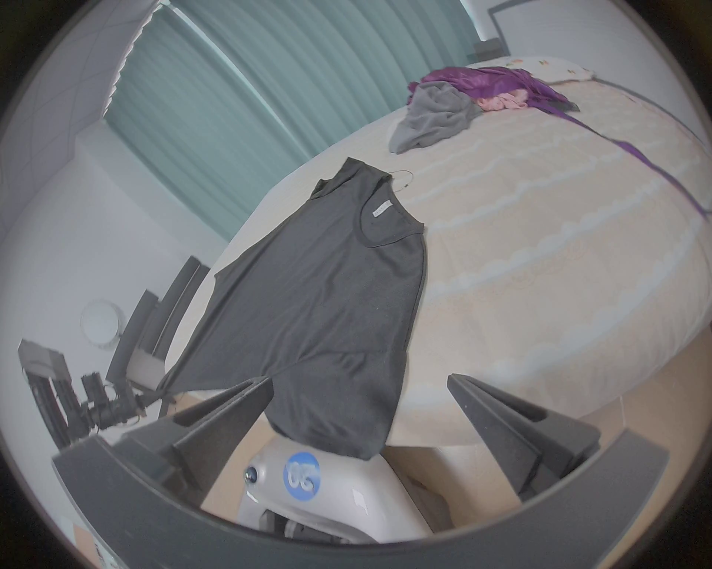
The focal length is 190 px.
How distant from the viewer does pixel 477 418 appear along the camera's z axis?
0.199 feet

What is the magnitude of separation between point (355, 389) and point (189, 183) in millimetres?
2747

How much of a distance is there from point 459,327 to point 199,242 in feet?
9.35

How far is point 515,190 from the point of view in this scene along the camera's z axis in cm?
16.1

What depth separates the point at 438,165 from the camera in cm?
26.4

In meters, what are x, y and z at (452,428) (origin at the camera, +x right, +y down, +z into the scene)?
(0.064, 0.095, 0.100)

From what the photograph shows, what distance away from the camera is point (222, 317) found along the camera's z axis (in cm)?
38.2

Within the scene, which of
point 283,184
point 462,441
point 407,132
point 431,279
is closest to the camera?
point 462,441

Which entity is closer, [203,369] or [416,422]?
[416,422]

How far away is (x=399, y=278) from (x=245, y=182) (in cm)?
218.5

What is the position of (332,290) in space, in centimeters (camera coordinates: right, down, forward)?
(-2.6, 0.7, 22.0)

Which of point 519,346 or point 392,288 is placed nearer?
point 519,346

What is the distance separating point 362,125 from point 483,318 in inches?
65.86

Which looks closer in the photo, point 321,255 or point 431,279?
point 431,279

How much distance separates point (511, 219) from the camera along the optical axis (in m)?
0.15

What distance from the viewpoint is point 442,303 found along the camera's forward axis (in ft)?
0.48

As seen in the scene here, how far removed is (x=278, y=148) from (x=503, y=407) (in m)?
1.98

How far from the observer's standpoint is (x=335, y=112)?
1.16 metres

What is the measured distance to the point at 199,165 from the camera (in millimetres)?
1474

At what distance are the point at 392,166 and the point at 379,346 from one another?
355 mm

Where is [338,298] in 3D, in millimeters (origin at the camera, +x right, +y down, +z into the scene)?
(-19, 15, 207)

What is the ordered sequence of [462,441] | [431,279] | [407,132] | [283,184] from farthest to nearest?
[283,184] → [407,132] → [431,279] → [462,441]

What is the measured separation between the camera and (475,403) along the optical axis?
0.06 meters
